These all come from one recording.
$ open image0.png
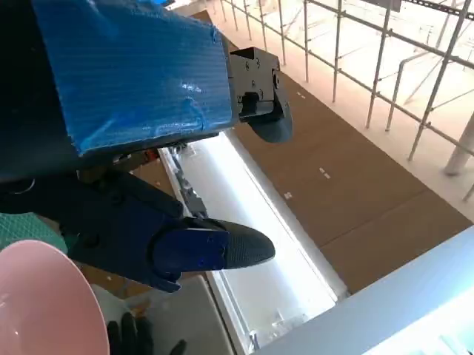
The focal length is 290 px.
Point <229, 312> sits 5.4 ft from the camera.
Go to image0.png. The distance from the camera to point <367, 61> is 9.7 ft.
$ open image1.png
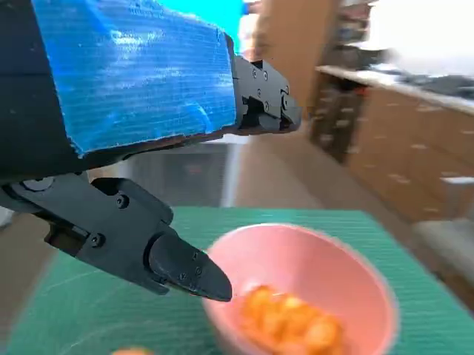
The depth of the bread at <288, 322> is 1.0 ft.
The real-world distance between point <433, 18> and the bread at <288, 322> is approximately 8.6 ft.
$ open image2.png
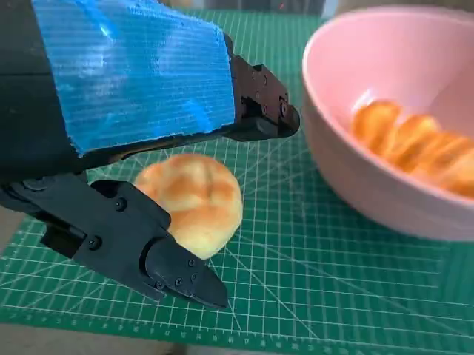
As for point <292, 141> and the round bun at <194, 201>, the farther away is point <292, 141>.
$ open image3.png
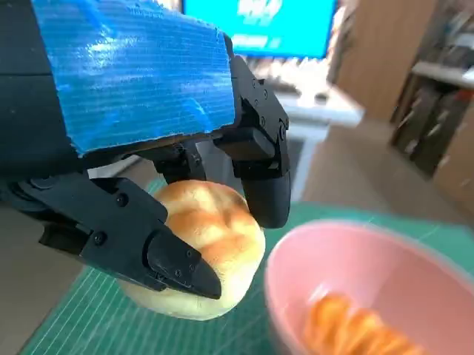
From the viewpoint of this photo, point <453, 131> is 6.6 ft away.
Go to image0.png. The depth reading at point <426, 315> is 3.7 ft.
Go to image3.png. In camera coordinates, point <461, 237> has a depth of 1.6 ft.
